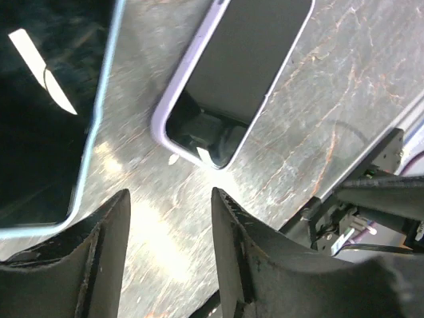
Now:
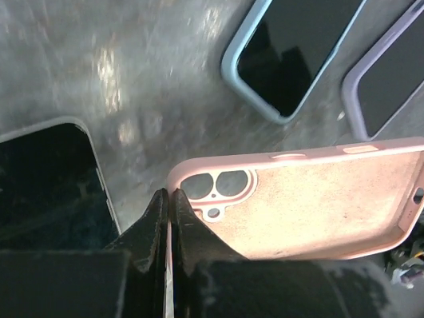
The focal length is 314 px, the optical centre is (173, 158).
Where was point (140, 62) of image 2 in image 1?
out of view
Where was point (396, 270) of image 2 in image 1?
[335, 243]
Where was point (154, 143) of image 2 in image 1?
out of view
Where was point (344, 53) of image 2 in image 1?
[135, 93]
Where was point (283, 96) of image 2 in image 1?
[37, 206]
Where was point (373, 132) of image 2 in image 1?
[226, 160]
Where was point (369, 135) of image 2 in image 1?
[221, 166]
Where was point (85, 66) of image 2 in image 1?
out of view
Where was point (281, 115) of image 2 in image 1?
[49, 226]
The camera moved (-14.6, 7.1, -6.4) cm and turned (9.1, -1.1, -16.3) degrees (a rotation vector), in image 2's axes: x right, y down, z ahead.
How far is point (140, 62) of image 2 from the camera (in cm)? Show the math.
In image 1: out of view, so can't triangulate
Depth ≈ 17.0 cm
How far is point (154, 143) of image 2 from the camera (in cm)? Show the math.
In image 1: out of view, so can't triangulate
Depth ≈ 19.1 cm
